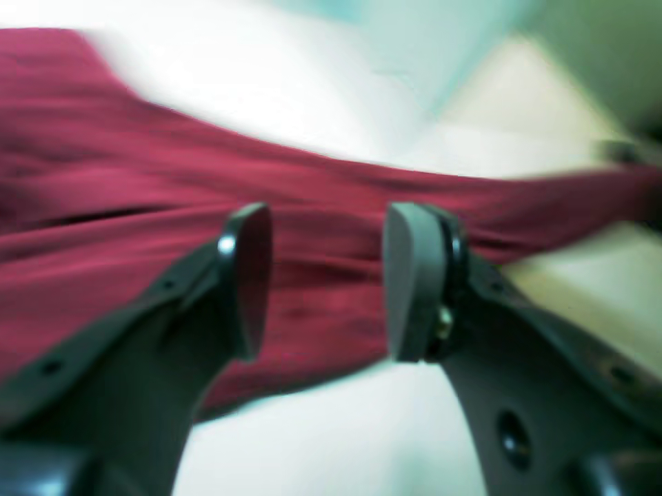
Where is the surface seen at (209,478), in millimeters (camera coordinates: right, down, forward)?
(-61, 116, 187)

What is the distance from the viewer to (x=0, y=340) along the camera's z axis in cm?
17.9

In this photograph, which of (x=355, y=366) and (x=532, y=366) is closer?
(x=532, y=366)

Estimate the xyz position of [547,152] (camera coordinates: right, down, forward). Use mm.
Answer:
(333, -147, 573)

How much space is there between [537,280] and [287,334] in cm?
27.8

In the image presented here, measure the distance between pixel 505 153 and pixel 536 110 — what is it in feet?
0.700

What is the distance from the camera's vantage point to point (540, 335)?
63mm

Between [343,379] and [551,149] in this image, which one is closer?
[343,379]

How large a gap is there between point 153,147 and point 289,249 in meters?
0.123

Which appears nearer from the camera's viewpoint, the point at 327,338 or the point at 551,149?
the point at 327,338

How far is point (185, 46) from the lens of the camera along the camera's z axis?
0.356m

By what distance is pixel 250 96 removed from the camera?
1.169 ft

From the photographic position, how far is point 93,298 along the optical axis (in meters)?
0.202

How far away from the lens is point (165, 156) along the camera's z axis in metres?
0.272

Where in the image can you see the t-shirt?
[21, 207]

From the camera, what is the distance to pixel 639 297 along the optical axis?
0.453m

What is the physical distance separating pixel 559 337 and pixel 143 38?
0.402 meters

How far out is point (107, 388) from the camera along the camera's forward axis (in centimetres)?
5.8
